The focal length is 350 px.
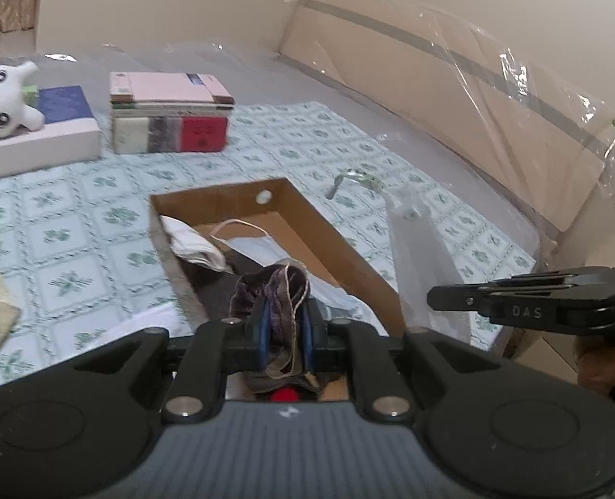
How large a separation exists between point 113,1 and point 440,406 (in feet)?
4.959

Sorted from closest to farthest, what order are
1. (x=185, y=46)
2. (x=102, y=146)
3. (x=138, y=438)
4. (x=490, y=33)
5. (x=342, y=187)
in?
(x=138, y=438) < (x=102, y=146) < (x=342, y=187) < (x=490, y=33) < (x=185, y=46)

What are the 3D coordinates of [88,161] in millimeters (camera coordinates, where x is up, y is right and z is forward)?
(145, -376, 510)

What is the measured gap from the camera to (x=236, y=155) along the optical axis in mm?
668

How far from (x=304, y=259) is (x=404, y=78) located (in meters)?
1.088

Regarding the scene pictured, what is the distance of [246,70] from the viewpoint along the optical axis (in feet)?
3.894

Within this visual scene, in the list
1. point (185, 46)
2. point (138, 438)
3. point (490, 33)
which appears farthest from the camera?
point (185, 46)

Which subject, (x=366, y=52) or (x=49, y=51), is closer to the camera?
(x=49, y=51)

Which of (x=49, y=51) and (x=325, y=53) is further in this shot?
(x=325, y=53)

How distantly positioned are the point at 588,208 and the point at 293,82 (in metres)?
1.184

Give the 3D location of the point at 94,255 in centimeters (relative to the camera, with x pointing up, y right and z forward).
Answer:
(-1.2, -26.5, 38.4)

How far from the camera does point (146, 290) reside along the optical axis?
1.240ft

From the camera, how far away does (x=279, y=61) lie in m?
1.476

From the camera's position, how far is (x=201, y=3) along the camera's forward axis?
1194mm

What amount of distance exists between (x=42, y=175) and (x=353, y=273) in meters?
0.505

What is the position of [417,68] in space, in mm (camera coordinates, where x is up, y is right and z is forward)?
(693, 440, 1200)

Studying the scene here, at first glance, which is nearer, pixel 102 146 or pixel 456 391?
pixel 456 391

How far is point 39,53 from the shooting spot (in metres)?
0.857

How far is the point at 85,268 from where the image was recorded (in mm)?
366

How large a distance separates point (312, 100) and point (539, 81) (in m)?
0.812

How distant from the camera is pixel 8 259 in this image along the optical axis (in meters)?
0.324

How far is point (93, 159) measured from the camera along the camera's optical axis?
514 mm

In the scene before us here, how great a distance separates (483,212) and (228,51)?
1.218m
